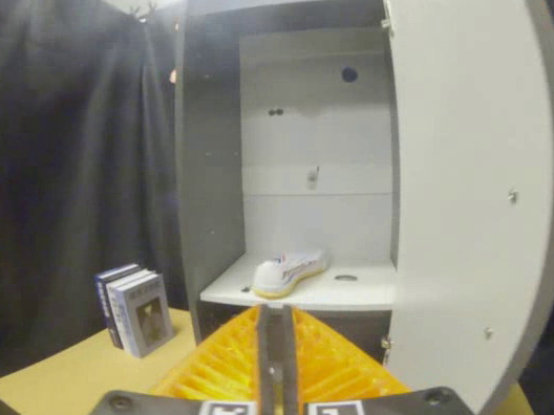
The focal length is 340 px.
Q1. I'd like to know which is nearer the camera: pixel (191, 175) or pixel (309, 242).
A1. pixel (191, 175)

Q2. I'd like to know which is nearer the camera: pixel (254, 240) or pixel (251, 26).
A2. pixel (251, 26)

Q3. I'd like to know which is nearer the camera: pixel (248, 172) or pixel (219, 52).
A3. pixel (219, 52)

Q4. What's the camera's distance to pixel (250, 284), in inches? A rough figure will do. Spell it out.
A4. twenty-four inches

Q5. Now find how far pixel (251, 26) is from pixel (250, 284). Answer in inches. A rough figure will do. Spell it out.
A5. twenty-three inches

